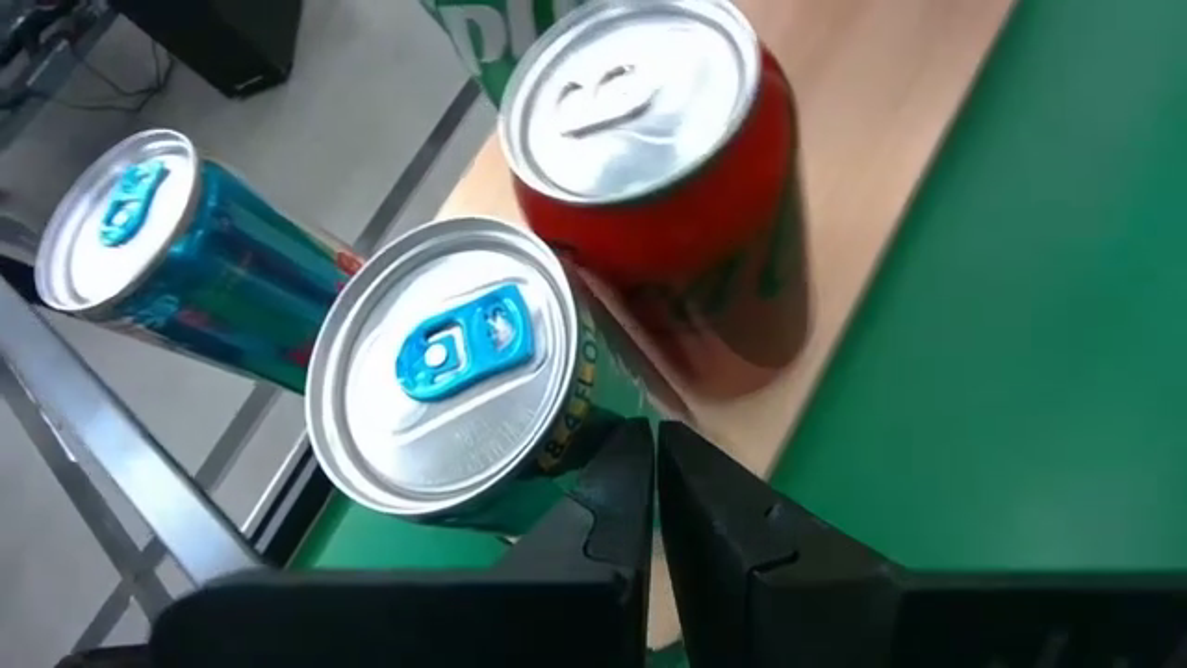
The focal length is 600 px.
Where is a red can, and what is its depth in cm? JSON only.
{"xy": [661, 177], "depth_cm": 10.8}
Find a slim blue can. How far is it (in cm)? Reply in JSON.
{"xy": [138, 242], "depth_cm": 14.0}
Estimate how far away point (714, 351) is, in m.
0.17
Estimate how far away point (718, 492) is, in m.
0.07
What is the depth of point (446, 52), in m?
1.75
